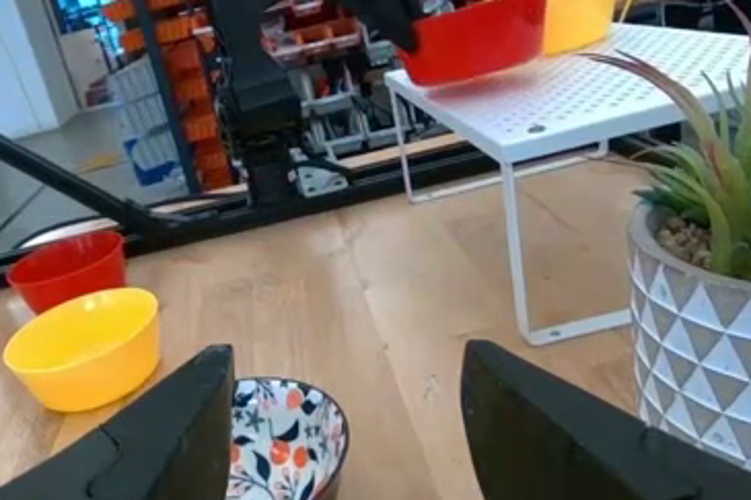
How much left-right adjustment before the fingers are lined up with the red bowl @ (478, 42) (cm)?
13.0 cm to the right
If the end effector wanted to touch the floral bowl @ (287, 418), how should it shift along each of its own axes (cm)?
0.7 cm to the left, 14.4 cm down, 19.7 cm forward
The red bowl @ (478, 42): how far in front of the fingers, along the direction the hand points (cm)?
39.9 cm
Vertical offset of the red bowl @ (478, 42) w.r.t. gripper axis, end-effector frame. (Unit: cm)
3.1 cm up
